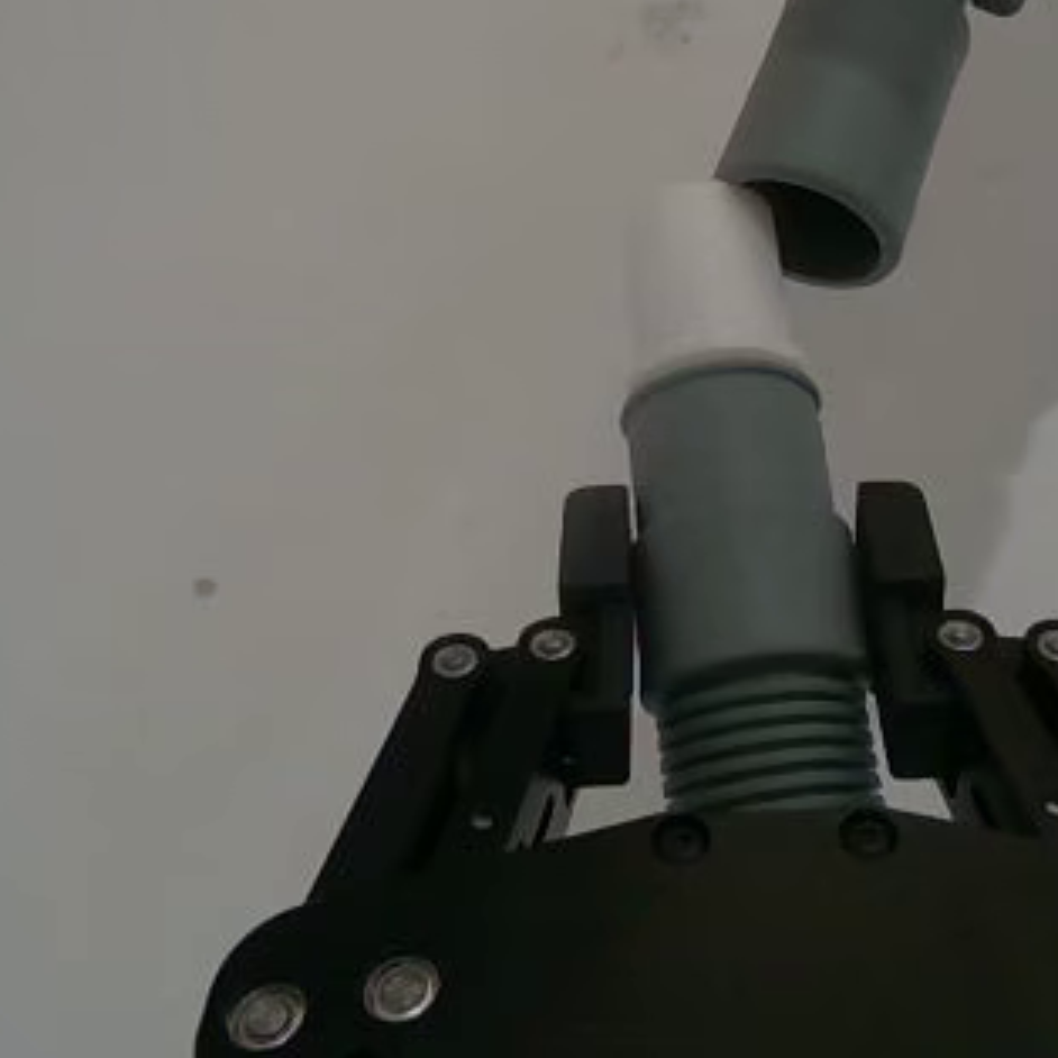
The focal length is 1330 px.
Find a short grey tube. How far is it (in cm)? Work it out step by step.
Position in the image: (833, 133)
Endpoints: (752, 84), (932, 142)
Size in the image = sqrt((932 - 752)^2 + (142 - 84)^2) = 189 px
True size ≈ 2.4 cm
Depth = focal length * true size / size in the image = 1330 * 2.4 / 189 = 16.9 cm
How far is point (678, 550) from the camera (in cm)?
14.7
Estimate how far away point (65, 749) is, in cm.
22.4
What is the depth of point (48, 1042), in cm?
19.6
